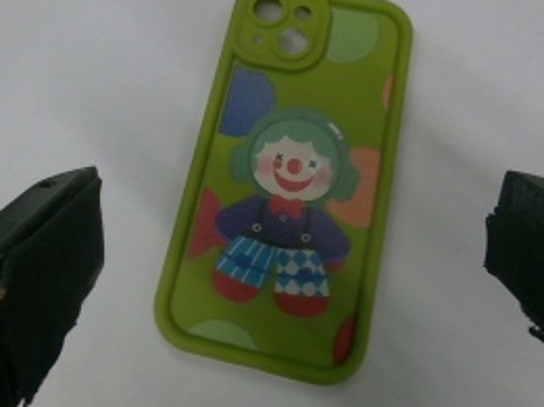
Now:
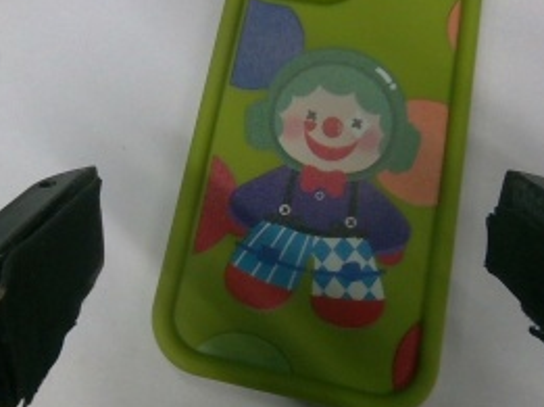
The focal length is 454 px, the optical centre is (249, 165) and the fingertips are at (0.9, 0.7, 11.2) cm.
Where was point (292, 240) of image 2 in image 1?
[261, 250]
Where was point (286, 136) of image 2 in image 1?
[259, 172]
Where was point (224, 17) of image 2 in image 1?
[215, 80]
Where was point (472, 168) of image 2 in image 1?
[399, 199]
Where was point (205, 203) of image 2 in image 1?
[197, 221]
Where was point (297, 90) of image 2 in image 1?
[268, 138]
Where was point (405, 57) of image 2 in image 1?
[350, 115]
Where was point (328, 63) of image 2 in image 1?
[293, 118]
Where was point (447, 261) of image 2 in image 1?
[375, 269]
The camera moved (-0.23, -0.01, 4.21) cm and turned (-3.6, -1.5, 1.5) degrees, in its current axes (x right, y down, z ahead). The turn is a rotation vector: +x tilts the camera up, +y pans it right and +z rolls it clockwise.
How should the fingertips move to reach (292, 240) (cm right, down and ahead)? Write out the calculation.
In image 1: (261, 250)
Lens distortion: small
Without the rotation = (261, 250) rotated by (3.6, 1.5, -1.5) degrees = (275, 220)
Disparity in y = 220 − 240 = -20 px
Pixels from centre = 220 − 165 = 55 px
Depth = (focal length × move down − pixels from centre × move ahead) / disparity = (454 × (-0.01) − 55 × 4.21) / (-20) = (-4.54 − 231.55) / (-20) = -236.09 / (-20) = 11.8 cm
Right of the camera = (x − centre x) × depth / focal length = (292 − 249) × 11.8 / 454 = 1.1 cm
Down from the camera = (y − centre y) × depth / focal length = (240 − 165) × 11.8 / 454 = 1.9 cm
From the fingertips = (right, down, depth) − fingertips = (1.1, 1.9, 11.8) − (0.9, 0.7, 11.2) = (0.2, 1.2, 0.6) cm
Would closing now pinch that exact spot? maybe
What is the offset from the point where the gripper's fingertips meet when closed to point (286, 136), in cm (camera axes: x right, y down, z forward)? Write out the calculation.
In image 1: (259, 172)
Lens distortion: small
Without the rotation = (259, 172) rotated by (3.6, 1.5, -1.5) degrees = (271, 143)
Disparity in x = 271 − 286 = -15 px
Pixels from centre = 271 − 249 = 22 px
Depth = (focal length × move right − pixels from centre × move ahead) / disparity = (454 × (-0.23) − 22 × 4.21) / (-15) = (-104.42 − 92.62) / (-15) = -197.04 / (-15) = 13.1 cm
Right of the camera = (x − centre x) × depth / focal length = (286 − 249) × 13.1 / 454 = 1.1 cm
Down from the camera = (y − centre y) × depth / focal length = (136 − 165) × 13.1 / 454 = -0.8 cm
From the fingertips = (right, down, depth) − fingertips = (1.1, -0.8, 13.1) − (0.9, 0.7, 11.2) = (0.2, -1.5, 1.9) cm
Would closing now pinch that exact spot? no
